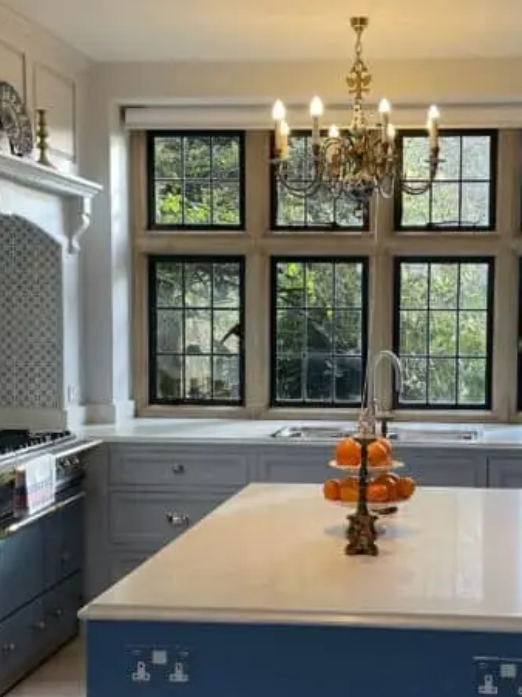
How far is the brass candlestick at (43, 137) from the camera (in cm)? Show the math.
Edge pixels: (39, 108), (45, 166)
Physical size ≈ 25.5 cm
Apparent size = √((45 − 39)² + (166 − 108)²) = 58 px
Focal length ≈ 1010 px
Depth = focal length × physical size / apparent size = 1010 × 25.5 / 58 = 444.1 cm
